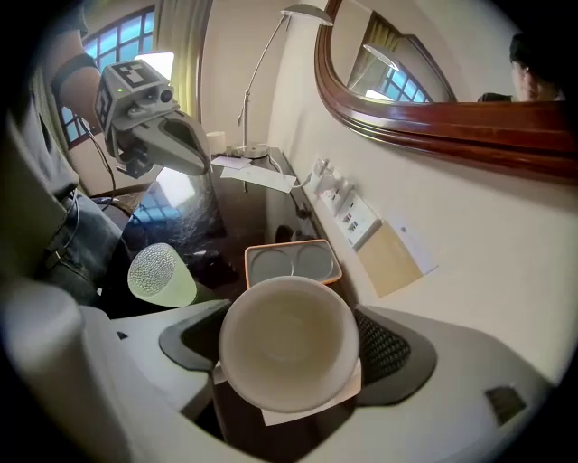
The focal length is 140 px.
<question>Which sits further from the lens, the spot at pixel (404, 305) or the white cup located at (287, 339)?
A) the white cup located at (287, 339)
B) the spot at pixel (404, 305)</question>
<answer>B)</answer>
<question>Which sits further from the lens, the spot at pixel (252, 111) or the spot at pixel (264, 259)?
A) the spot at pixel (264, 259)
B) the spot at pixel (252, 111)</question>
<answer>B)</answer>
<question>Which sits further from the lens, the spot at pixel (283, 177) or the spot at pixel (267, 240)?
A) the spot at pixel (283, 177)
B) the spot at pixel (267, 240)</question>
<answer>A)</answer>
